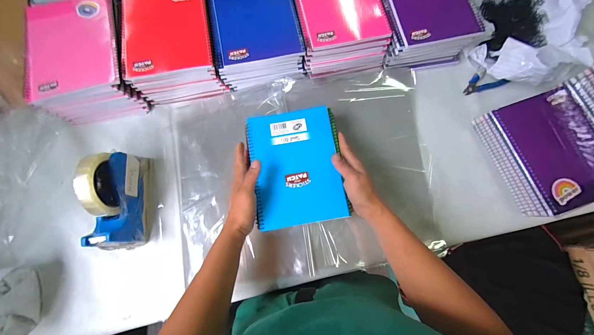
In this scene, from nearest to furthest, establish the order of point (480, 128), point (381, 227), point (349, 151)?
point (381, 227) → point (349, 151) → point (480, 128)

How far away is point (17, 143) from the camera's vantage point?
1.578 ft

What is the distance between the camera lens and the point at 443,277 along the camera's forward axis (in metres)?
0.307

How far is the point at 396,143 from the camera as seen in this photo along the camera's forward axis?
503mm

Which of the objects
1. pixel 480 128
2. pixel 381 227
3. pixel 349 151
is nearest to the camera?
pixel 381 227

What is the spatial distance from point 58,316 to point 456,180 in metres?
0.749

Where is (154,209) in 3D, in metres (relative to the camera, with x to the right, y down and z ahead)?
(-0.265, 0.077, 0.466)

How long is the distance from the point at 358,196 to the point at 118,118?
49.7 centimetres

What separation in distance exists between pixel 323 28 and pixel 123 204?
463mm

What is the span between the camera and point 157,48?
441 millimetres

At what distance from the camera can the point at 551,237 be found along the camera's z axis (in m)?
0.650

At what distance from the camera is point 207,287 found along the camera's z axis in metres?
0.335

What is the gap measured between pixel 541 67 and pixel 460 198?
268 millimetres

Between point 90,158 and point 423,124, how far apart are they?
23.12 inches

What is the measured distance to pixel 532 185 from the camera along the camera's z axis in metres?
0.422

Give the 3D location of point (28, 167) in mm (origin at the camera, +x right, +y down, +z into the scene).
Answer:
(-520, 0, 485)

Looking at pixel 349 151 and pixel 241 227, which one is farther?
pixel 349 151

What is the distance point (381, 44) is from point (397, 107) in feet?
0.412

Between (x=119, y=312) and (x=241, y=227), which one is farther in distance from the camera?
(x=119, y=312)

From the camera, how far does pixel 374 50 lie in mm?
474

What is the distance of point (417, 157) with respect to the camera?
1.613 feet

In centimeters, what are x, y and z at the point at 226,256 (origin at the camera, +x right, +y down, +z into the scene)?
(-10.1, 12.7, 35.9)

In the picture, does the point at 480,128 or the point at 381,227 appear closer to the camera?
the point at 381,227
